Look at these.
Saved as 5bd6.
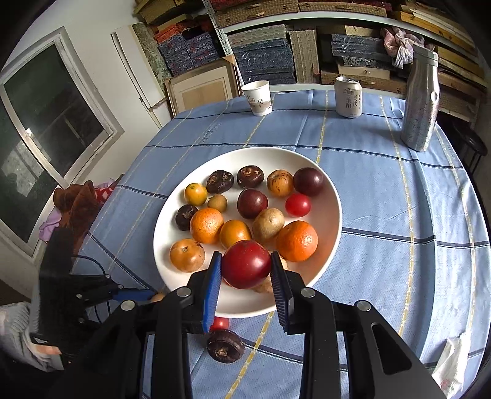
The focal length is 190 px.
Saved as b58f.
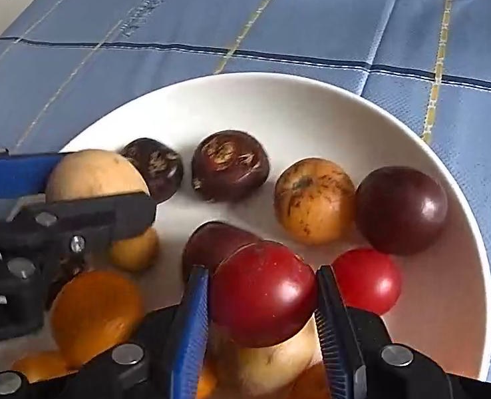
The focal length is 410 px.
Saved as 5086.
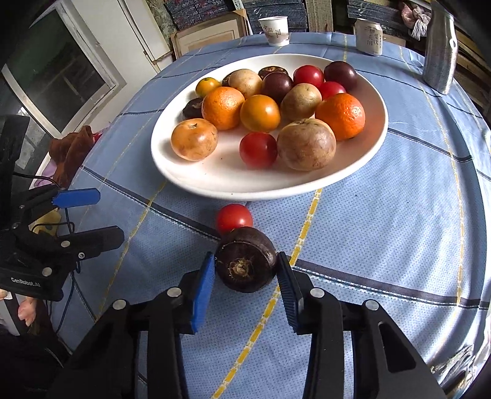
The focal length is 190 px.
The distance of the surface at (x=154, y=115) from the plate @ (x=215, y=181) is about 25.3 cm.
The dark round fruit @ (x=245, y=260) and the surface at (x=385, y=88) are 30.2 cm apart.
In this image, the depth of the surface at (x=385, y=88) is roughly 18.1 cm.
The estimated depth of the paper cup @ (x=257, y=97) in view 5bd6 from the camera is 40.5 cm.
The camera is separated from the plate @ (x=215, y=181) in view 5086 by 15.7 cm.
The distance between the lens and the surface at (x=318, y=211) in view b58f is 16.9 cm.
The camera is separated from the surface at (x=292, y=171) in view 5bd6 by 27.2 cm.
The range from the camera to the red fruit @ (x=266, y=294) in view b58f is 10.7 cm.
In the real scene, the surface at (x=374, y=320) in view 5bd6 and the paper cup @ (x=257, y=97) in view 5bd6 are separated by 47.5 cm, point to point.
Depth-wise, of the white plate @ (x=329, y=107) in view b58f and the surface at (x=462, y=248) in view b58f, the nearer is the surface at (x=462, y=248) in view b58f.
